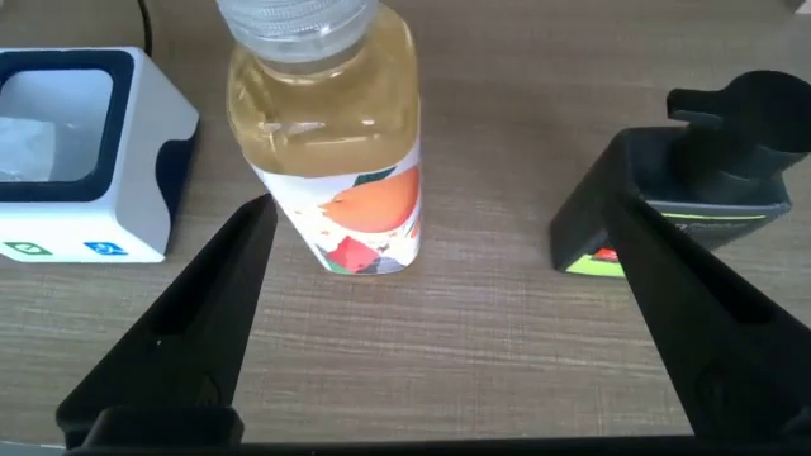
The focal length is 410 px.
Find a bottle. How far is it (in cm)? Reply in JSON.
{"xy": [322, 77], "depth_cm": 11.7}
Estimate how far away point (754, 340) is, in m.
0.071
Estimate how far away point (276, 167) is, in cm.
13.2
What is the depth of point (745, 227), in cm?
17.4
